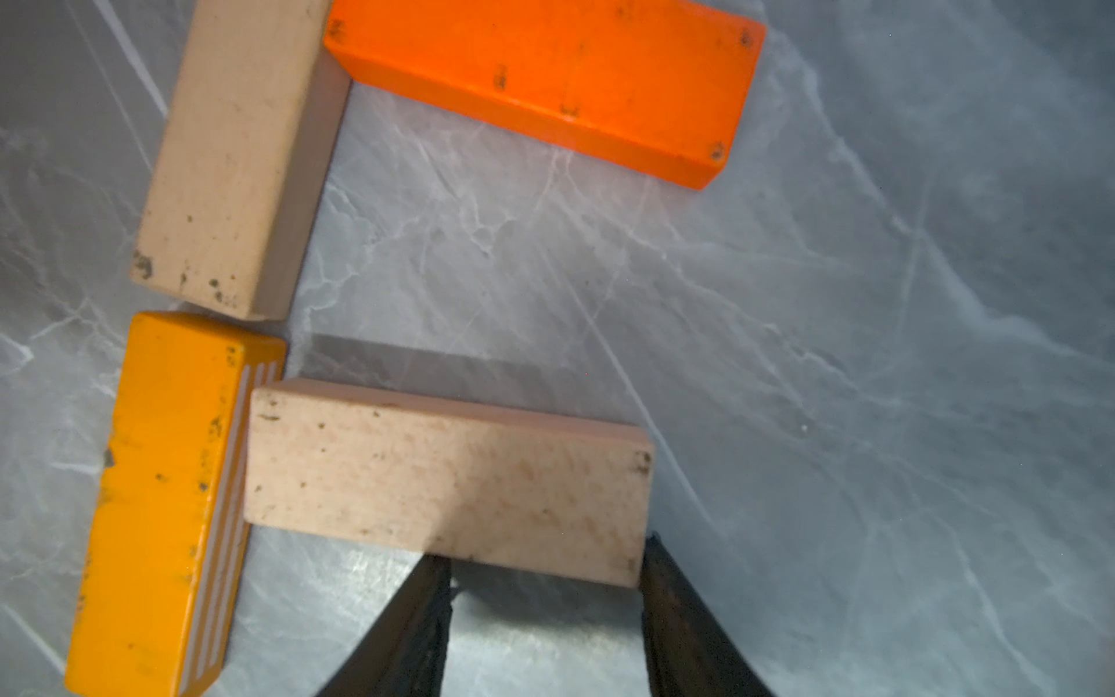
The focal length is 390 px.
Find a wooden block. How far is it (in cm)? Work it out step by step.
Position in the image: (493, 485)
Edge pixels: (248, 451), (647, 508)
Apparent size = √((647 - 248)² + (508 - 451)²) = 403 px
Actual size ≈ 8.8 cm
Depth = focal length · actual size / apparent size = 390 · 8.8 / 403 = 8.5 cm
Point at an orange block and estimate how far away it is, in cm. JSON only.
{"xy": [617, 78], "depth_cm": 8.0}
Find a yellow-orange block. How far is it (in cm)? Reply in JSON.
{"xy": [168, 535], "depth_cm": 8.9}
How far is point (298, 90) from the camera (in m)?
0.084
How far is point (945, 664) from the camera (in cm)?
9.4
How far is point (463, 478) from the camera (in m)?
0.084
